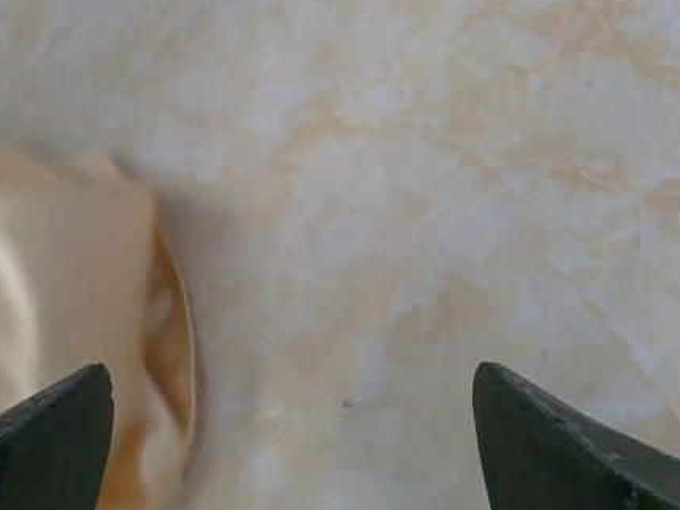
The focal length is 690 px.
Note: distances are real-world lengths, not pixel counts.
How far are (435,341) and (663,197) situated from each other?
0.097m

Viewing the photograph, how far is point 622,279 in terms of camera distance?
244 millimetres

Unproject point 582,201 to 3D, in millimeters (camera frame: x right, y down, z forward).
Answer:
(90, -20, 260)

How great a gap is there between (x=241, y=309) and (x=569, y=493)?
0.669ft

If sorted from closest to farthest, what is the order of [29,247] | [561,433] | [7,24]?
[561,433], [29,247], [7,24]

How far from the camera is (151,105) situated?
0.349 meters

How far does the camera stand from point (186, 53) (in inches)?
13.99

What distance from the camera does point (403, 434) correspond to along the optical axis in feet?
0.808

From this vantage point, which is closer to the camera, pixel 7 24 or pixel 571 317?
pixel 571 317

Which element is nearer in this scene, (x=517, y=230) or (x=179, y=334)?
(x=517, y=230)

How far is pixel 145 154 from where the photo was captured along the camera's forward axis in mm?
337

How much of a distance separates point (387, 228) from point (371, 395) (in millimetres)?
68

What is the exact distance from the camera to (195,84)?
34.5 centimetres

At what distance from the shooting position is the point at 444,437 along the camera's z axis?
0.792 ft

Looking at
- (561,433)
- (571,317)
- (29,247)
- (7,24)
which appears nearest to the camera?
(561,433)

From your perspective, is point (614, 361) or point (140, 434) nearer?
point (614, 361)

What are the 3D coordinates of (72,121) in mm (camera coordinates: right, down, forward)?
(-143, -71, 363)

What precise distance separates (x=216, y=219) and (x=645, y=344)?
18.2 cm

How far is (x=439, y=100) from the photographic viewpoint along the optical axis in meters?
0.296

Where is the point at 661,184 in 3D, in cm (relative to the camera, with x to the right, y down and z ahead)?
(11.6, -2.5, 25.3)

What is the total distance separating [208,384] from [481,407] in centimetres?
15.8

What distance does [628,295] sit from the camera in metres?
0.241

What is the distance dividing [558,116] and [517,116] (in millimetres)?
16
